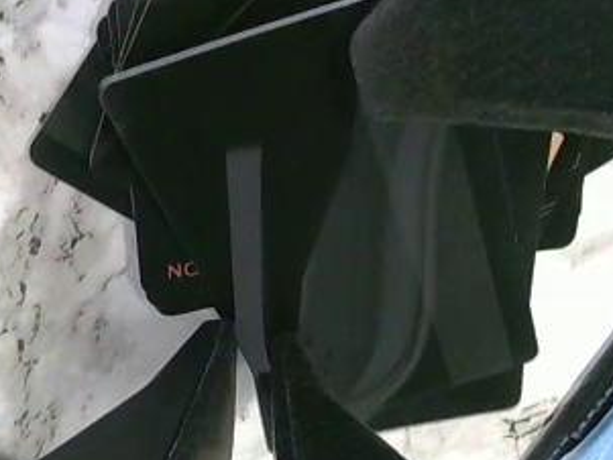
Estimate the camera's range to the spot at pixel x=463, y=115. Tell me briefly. That's 0.098m.
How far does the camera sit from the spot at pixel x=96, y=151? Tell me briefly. Roughly 0.130m from the viewpoint.
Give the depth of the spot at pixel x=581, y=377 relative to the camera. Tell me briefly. Roughly 0.180m.
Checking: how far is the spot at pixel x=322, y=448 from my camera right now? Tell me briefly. Around 0.088m.
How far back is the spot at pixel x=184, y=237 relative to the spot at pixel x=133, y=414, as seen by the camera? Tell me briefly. Roughly 0.038m.
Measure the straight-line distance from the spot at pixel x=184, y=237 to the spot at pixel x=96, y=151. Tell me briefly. Approximately 0.020m.
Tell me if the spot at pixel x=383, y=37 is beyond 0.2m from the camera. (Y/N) N.
